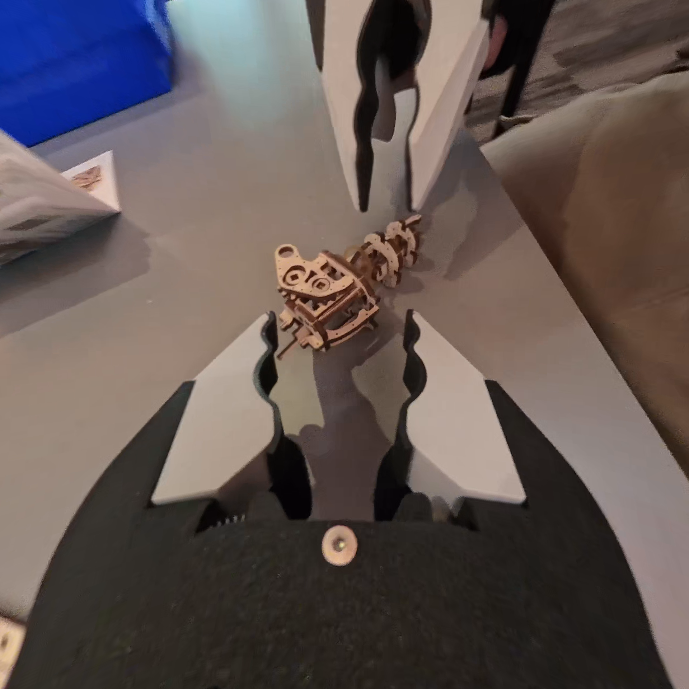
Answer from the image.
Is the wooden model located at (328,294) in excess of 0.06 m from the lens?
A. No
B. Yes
B
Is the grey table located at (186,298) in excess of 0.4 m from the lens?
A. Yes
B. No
B
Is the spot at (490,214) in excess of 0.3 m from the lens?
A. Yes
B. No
B
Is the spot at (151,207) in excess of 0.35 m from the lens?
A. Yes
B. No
B
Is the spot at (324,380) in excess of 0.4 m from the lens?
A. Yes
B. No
B
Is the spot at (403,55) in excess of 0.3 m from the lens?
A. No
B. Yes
A
